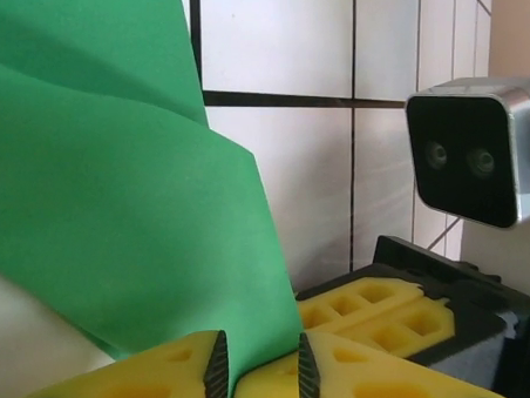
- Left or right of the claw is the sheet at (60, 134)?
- For alignment with the sheet at (60, 134), the direction of travel is left.
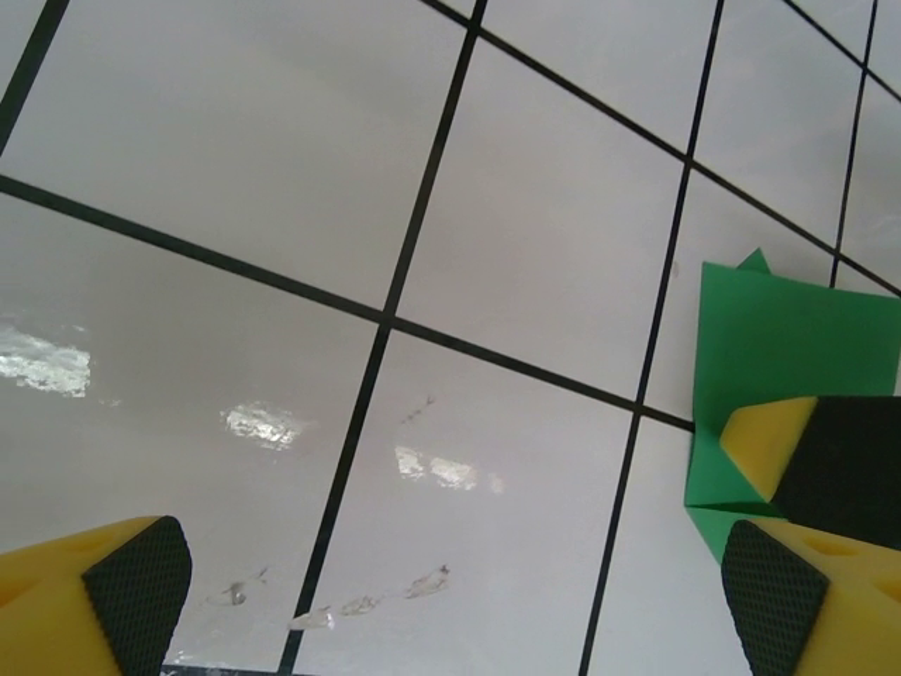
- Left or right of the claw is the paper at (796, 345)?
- For alignment with the paper at (796, 345), the direction of travel is right.
